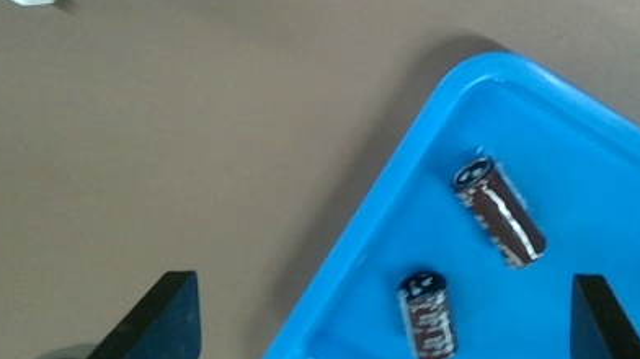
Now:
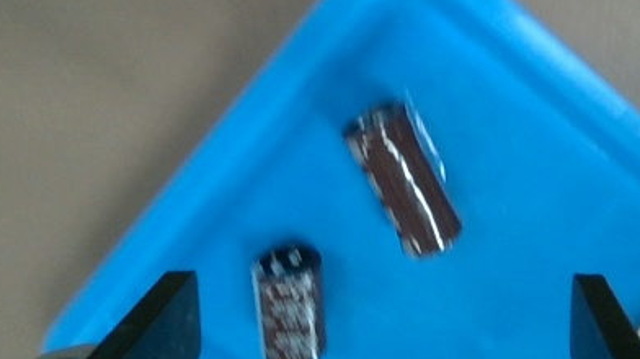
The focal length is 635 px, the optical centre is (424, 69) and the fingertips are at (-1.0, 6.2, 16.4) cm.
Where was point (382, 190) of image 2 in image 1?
[486, 224]
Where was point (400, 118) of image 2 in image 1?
[491, 171]
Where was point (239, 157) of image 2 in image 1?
[384, 216]
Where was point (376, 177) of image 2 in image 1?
[481, 216]
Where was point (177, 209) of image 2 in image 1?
[344, 260]
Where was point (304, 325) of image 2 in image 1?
[441, 330]
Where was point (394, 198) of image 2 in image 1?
[494, 228]
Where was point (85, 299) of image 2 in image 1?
[285, 337]
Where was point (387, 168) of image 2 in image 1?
[489, 209]
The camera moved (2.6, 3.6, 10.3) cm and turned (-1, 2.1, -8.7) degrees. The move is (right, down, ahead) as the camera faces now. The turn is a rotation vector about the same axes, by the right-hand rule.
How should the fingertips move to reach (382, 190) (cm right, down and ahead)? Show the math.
In image 1: (486, 224)
Lens distortion: small
Corrected for the turn = (486, 224) rotated by (1, -2.1, 8.7) degrees = (439, 218)
Disparity in x = 439 − 382 = 57 px
Pixels from centre = 439 − 424 = 15 px
Depth = (focal length × move right − pixels from centre × move ahead) ÷ disparity = (635 × 2.6 − 15 × 10.3) ÷ 57 = (1651 − 154.5) ÷ 57 = 1496.5 ÷ 57 = 26.3 cm
Right of the camera = (x − centre x) × depth ÷ focal length = (382 − 424) × 26.3 ÷ 635 = -1.7 cm
Down from the camera = (y − centre y) × depth ÷ focal length = (190 − 69) × 26.3 ÷ 635 = 5.0 cm
From the fingertips = (right, down, depth) − fingertips = (-1.7, 5.0, 26.3) − (-1.0, 6.2, 16.4) = (-0.7, -1.2, 9.9) cm
Would the fingertips close on that exact spot? no
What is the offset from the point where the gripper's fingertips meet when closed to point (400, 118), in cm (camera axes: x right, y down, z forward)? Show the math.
In image 1: (491, 171)
Lens distortion: small
Corrected for the turn = (491, 171) rotated by (1, -2.1, 8.7) degrees = (452, 167)
Disparity in x = 452 − 400 = 52 px
Pixels from centre = 452 − 424 = 28 px
Depth = (focal length × move right − pixels from centre × move ahead) ÷ disparity = (635 × 2.6 − 28 × 10.3) ÷ 52 = (1651 − 288.4) ÷ 52 = 1362.6 ÷ 52 = 26.2 cm
Right of the camera = (x − centre x) × depth ÷ focal length = (400 − 424) × 26.2 ÷ 635 = -1.0 cm
Down from the camera = (y − centre y) × depth ÷ focal length = (118 − 69) × 26.2 ÷ 635 = 2.0 cm
From the fingertips = (right, down, depth) − fingertips = (-1.0, 2.0, 26.2) − (-1.0, 6.2, 16.4) = (0.0, -4.2, 9.8) cm
Would the fingertips close on that exact spot? no
